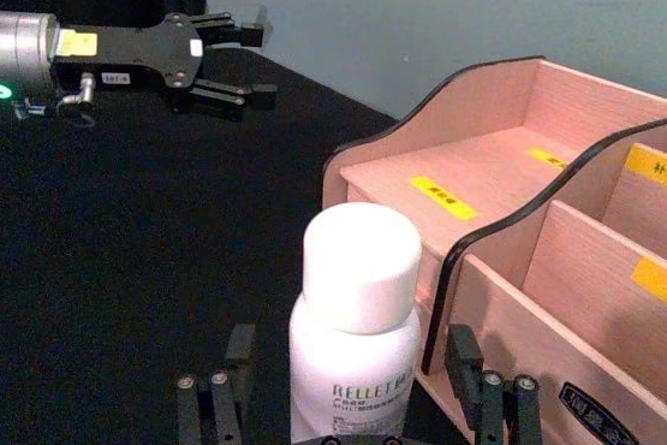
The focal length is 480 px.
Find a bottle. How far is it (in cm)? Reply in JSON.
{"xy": [355, 332], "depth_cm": 13.9}
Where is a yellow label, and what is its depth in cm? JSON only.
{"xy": [441, 195], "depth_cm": 28.1}
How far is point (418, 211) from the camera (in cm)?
26.6
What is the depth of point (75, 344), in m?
0.282
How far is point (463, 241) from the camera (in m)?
0.222
